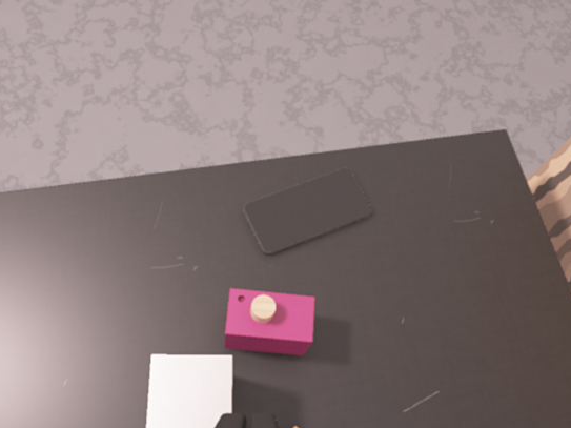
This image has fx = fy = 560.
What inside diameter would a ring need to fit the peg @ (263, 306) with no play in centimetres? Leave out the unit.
2.3
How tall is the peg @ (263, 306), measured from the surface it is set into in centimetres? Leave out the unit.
1.7
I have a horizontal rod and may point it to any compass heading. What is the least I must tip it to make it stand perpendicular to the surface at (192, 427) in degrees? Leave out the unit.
90
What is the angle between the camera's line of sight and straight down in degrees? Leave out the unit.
27
